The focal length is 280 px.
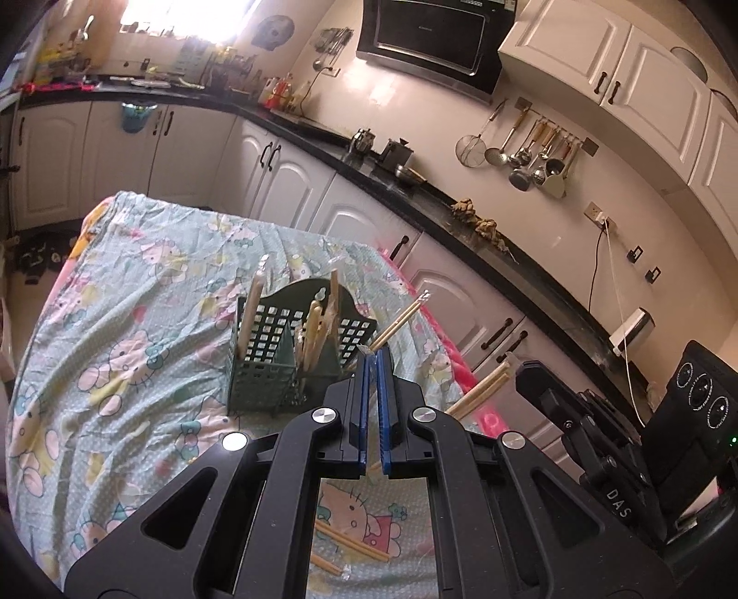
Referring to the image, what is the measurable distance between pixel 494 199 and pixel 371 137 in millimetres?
646

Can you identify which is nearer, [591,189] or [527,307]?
[527,307]

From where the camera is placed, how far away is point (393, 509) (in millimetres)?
274

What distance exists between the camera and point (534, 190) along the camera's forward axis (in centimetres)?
105.8

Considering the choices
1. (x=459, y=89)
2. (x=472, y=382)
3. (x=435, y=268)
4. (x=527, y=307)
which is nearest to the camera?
(x=472, y=382)

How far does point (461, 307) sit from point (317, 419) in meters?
0.786

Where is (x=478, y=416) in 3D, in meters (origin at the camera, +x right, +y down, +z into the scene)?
(0.214, 0.240, 0.489)

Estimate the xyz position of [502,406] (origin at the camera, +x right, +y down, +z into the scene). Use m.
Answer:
(0.421, 0.357, 0.777)

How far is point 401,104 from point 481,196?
677mm

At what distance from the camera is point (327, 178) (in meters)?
0.974

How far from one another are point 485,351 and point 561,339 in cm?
23.5

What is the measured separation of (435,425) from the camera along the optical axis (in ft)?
0.236

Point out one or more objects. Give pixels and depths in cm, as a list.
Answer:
- green holder [277, 369]: 25.7 cm

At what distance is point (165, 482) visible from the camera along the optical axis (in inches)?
6.93

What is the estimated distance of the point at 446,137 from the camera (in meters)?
1.218

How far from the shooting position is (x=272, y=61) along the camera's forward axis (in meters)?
1.421

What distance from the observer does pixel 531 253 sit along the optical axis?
1.134m

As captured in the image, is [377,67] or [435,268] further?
[377,67]
